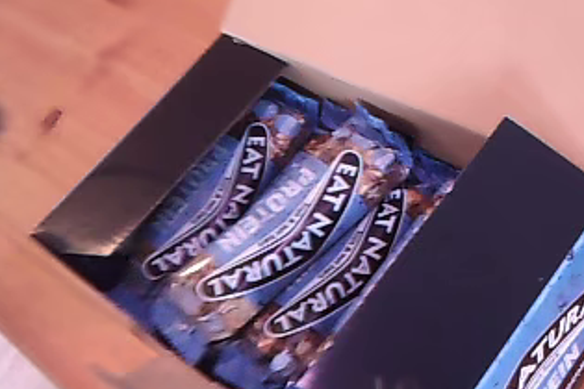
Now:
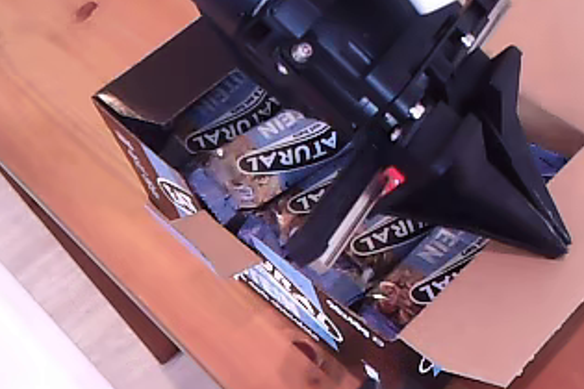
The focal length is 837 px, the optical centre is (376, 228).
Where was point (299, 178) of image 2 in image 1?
[274, 294]
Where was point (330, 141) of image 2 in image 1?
[303, 243]
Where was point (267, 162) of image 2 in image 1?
[232, 281]
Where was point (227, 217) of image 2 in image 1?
[196, 355]
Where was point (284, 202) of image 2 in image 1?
[261, 325]
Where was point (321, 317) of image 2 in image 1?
out of view
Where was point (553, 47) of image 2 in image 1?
[548, 86]
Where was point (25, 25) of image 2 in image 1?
out of view
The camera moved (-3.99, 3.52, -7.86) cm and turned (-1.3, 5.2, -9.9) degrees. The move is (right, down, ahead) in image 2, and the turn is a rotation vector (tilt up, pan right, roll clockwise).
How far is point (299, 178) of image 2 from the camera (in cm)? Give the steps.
In image 1: (274, 294)
Lens distortion: small
Without the rotation = (274, 294) rotated by (1.3, -5.2, 9.9) degrees = (188, 251)
Shift in x = 188 − 299 = -111 px
Pixels from centre = 188 − 376 = -188 px
Depth = (focal length × move right − pixels from centre × move ahead) ÷ shift = (837 × (-3.99) − (-188) × (-7.86)) ÷ (-111) = (-3339.63 − 1477.68) ÷ (-111) = -4817.31 ÷ (-111) = 43.4 cm
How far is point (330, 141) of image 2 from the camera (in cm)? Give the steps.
In image 1: (303, 243)
Lens distortion: small
Without the rotation = (303, 243) rotated by (1.3, -5.2, 9.9) degrees = (226, 205)
Shift in x = 226 − 330 = -104 px
Pixels from centre = 226 − 376 = -150 px
Depth = (focal length × move right − pixels from centre × move ahead) ÷ shift = (837 × (-3.99) − (-150) × (-7.86)) ÷ (-104) = (-3339.63 − 1179) ÷ (-104) = -4518.63 ÷ (-104) = 43.4 cm
